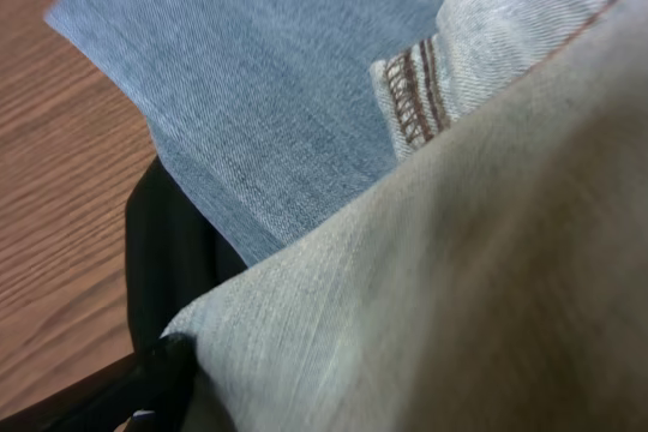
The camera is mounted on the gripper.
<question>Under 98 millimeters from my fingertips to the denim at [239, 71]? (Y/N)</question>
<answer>N</answer>
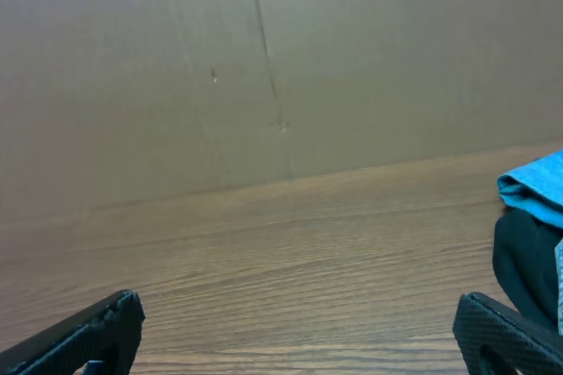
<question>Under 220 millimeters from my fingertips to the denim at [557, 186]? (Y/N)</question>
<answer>N</answer>
